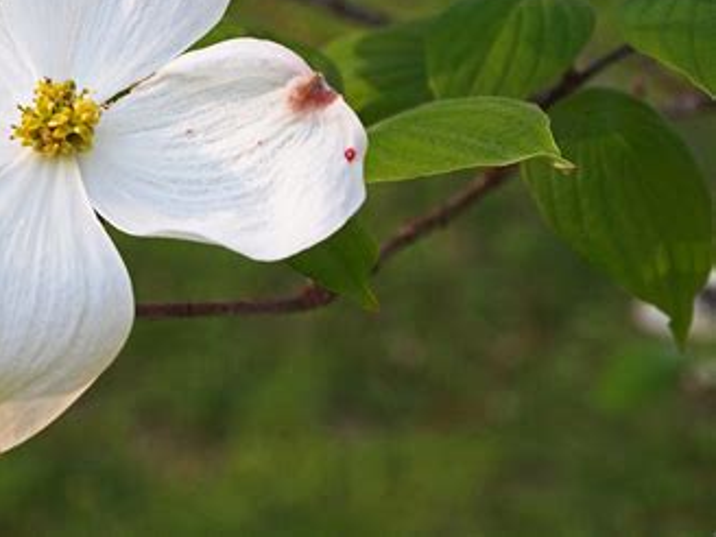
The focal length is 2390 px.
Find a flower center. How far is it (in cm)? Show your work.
Pixel: (57, 118)
Edge pixels: (12, 136), (97, 105)
Size in pixels = √((97 − 12)² + (136 − 105)²) = 90 px
True size ≈ 1.2 cm
Distance from the camera = focal length × true size / size in pixels = 2390 × 1.2 / 90 = 31.9 cm
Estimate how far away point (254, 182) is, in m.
0.310
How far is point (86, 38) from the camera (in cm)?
32.8
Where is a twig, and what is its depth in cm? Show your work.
Pixel: (400, 234)
Edge pixels: (142, 317), (631, 51)
Size in pixels = √((631 − 142)² + (317 − 51)²) = 557 px
True size ≈ 9.3 cm
Distance from the camera = focal length × true size / size in pixels = 2390 × 9.3 / 557 = 39.9 cm
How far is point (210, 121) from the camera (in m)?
0.318
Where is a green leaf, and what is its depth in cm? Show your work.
Pixel: (459, 138)
Edge pixels: (367, 149), (549, 127)
Size in pixels = √((549 − 367)² + (149 − 127)²) = 183 px
True size ≈ 2.3 cm
Distance from the camera = focal length × true size / size in pixels = 2390 × 2.3 / 183 = 30.0 cm
